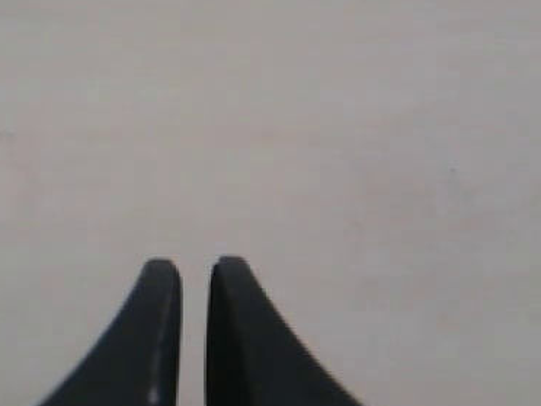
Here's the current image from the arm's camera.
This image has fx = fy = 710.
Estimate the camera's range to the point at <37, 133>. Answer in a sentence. The range from the camera to the point at <37, 133> is 46.0 centimetres.
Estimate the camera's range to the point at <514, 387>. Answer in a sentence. The range from the camera to the point at <514, 387> is 33.2 centimetres.
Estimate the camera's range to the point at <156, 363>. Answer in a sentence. The range from the camera to the point at <156, 363> is 8.5 centimetres.
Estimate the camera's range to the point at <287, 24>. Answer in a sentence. The range from the camera to the point at <287, 24> is 59.9 centimetres.
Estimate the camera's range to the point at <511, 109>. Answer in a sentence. The range from the camera to the point at <511, 109> is 50.6 centimetres.
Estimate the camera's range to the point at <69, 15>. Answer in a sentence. The range from the camera to the point at <69, 15> is 60.1 centimetres.
